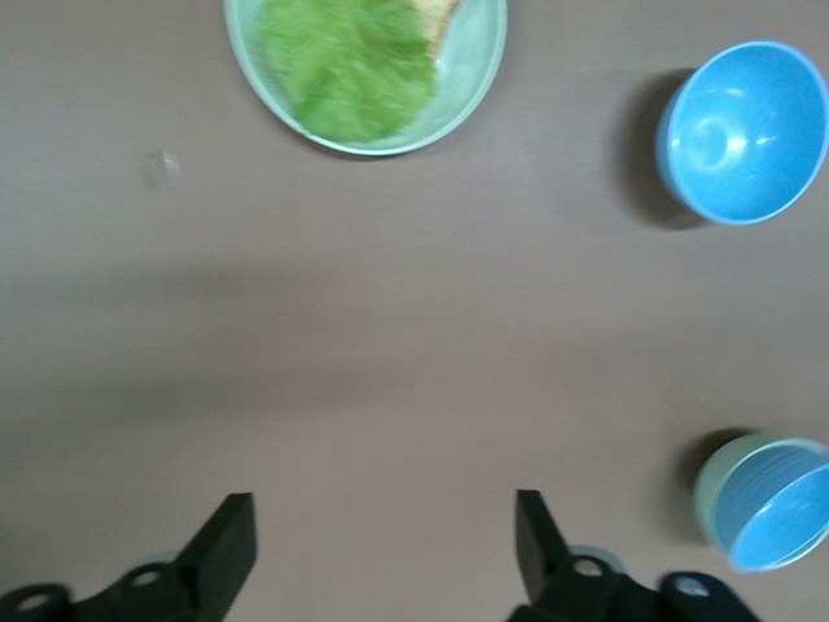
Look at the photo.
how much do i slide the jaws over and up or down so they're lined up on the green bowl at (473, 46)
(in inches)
2.1 in to the right / 9.9 in up
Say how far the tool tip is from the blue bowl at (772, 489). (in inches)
15.9 in
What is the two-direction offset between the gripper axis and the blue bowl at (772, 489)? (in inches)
12.0 in to the right / 4.1 in down
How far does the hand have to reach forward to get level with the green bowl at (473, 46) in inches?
9.7 in
